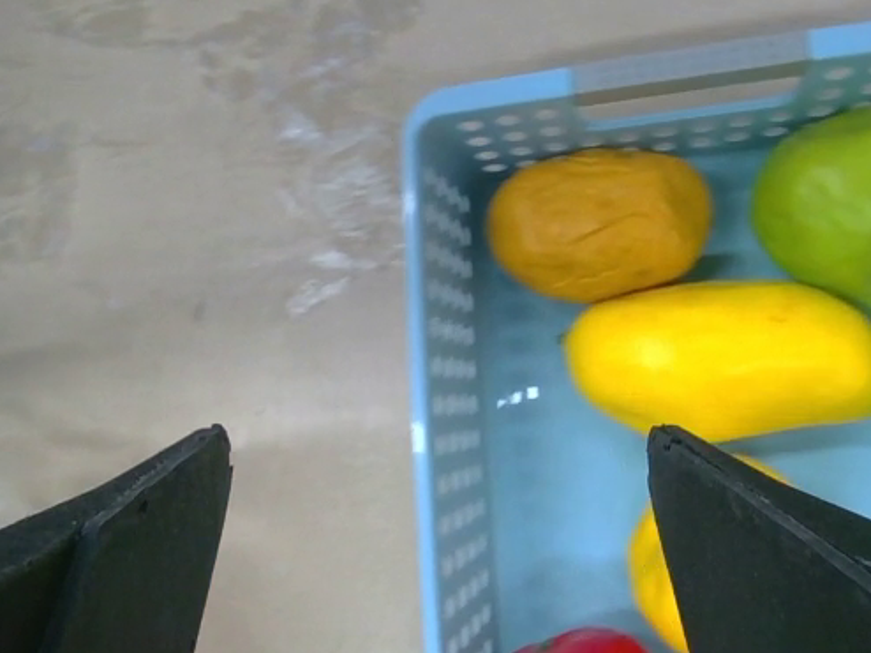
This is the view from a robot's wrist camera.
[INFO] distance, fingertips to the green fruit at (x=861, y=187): 0.19 metres
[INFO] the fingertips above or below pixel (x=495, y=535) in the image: above
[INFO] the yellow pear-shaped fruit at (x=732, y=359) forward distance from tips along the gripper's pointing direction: 0.10 metres
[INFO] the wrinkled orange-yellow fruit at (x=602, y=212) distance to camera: 0.29 metres
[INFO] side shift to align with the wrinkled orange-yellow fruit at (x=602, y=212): 0.06 metres to the right
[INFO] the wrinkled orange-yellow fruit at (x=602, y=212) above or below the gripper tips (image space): above
